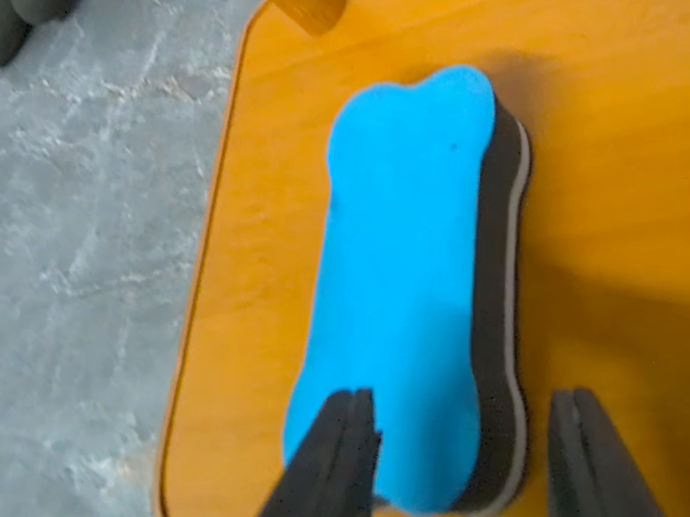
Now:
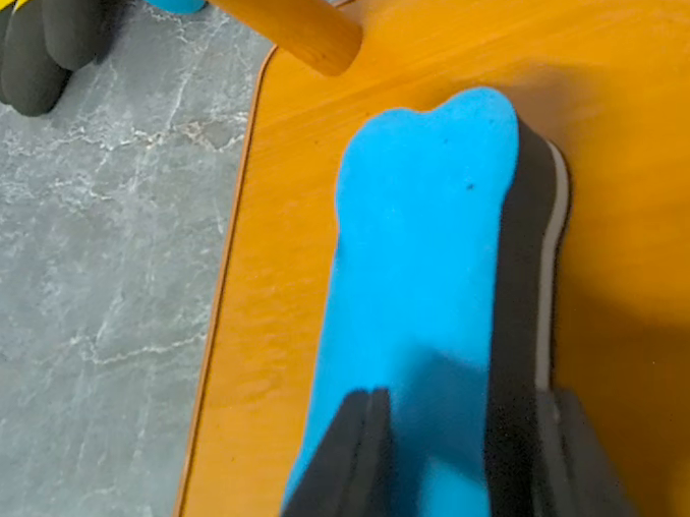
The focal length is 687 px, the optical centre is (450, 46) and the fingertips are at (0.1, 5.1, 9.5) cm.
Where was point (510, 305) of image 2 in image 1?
[487, 246]
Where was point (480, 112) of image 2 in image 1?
[461, 86]
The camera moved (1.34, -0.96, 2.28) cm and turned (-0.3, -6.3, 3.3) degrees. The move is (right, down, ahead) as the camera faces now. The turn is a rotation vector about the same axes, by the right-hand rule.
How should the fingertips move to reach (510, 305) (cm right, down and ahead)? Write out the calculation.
Same point in image 1: (487, 246)
Lens distortion: small
With the camera's turn undone = (487, 246) rotated by (0.3, 6.3, -3.3) degrees = (575, 240)
Parallax in x = 575 - 510 = 65 px
Pixels from centre = 575 - 450 = 125 px
Depth = (focal length · move right - pixels from centre · move ahead) / parallax = (687 · 1.34 - 125 · 2.28) / 65 = (920.58 - 285) / 65 = 635.58 / 65 = 9.8 cm
Right of the camera ≈ 0.8 cm
Down from the camera ≈ 3.5 cm
From the fingertips = (right, down, depth) - fingertips = (0.8, 3.5, 9.8) - (0.1, 5.1, 9.5) = (0.7, -1.6, 0.3) cm
If I closed now, would that point be between the fingertips? maybe
